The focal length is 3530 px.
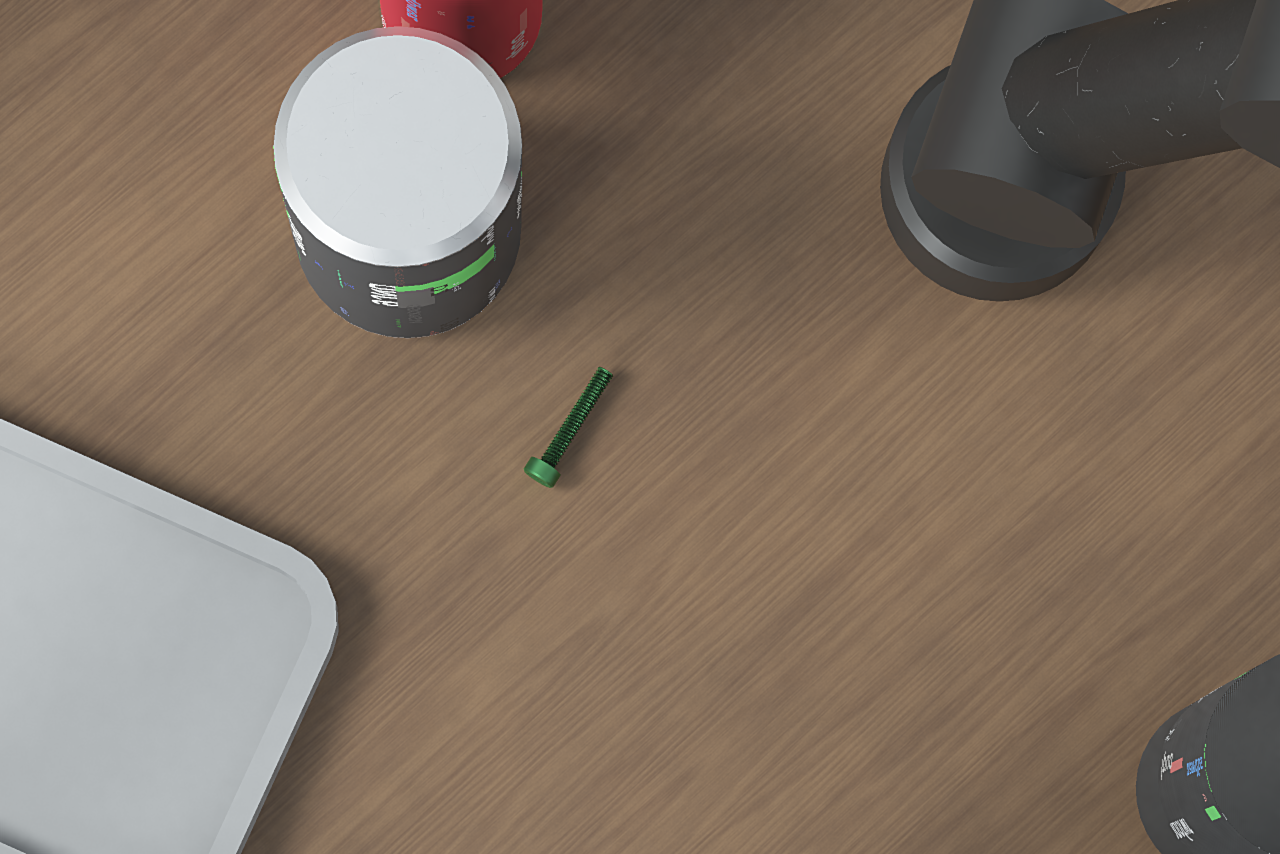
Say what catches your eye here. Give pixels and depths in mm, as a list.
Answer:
- can (401,180): 1049 mm

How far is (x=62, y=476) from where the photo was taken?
1.136 meters

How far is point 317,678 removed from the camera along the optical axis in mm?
1120

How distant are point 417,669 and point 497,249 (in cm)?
14.2

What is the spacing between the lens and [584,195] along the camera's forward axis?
45.83 inches

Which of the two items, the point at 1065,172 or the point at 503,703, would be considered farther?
the point at 503,703

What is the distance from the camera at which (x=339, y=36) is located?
1171 mm

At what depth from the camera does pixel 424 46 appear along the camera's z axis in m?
1.057

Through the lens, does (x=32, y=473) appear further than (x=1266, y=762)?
Yes

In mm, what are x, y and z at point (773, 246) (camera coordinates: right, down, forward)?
(44, -59, 1163)

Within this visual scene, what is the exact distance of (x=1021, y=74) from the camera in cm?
104.5

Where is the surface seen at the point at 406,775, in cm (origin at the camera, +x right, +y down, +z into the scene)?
(-7.4, 11.1, 112.7)

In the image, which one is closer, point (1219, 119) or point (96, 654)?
point (1219, 119)

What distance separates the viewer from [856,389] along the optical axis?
3.790 feet

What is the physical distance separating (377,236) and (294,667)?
0.504 ft

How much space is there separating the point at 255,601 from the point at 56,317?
0.115m

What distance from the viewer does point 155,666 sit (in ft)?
3.698

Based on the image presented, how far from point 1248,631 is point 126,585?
0.362 metres
